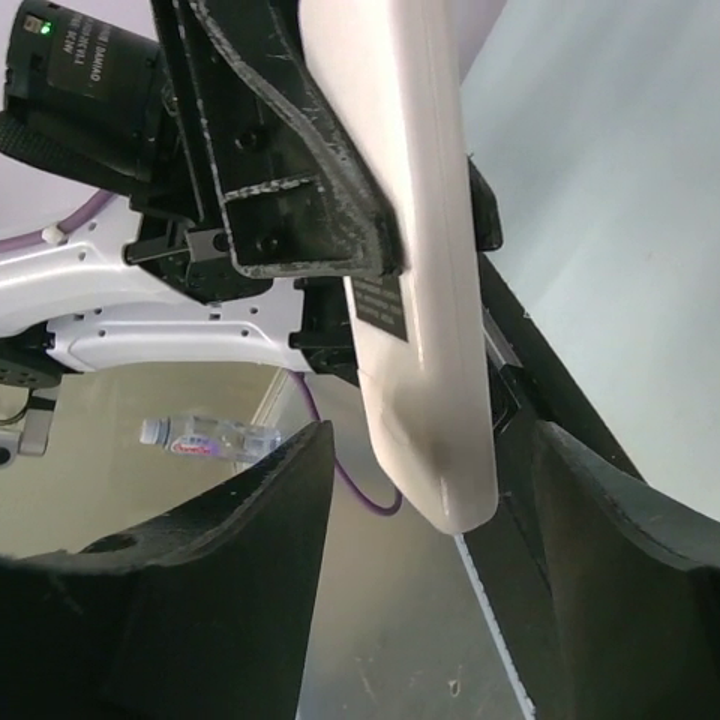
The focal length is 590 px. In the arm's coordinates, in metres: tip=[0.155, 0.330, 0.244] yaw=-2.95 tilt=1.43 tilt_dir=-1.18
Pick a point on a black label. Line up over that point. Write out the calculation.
Black label: at (78, 68)
Spot straight below the gripper: (432, 430)
Offset right in the picture ~ -0.083 m
Offset up in the picture ~ 0.148 m
Picture right, in the arm's axes = (cos(yaw), sin(yaw)) = (cos(-2.95), sin(-2.95)) = (-0.982, -0.190)
Picture up, in the arm's axes = (-sin(yaw), cos(yaw)) = (0.190, -0.982)
Move = offset right * picture right + offset up * picture up = -0.083 * (-0.982, -0.190) + 0.148 * (0.190, -0.982) = (0.110, -0.130) m
Target = tip + move = (0.155, 0.330) + (0.110, -0.130) = (0.265, 0.200) m
Length of the move = sqrt(0.110**2 + (-0.130)**2) = 0.170 m
Already lined up (within 0.02 m)? 0.170 >= 0.02, so no
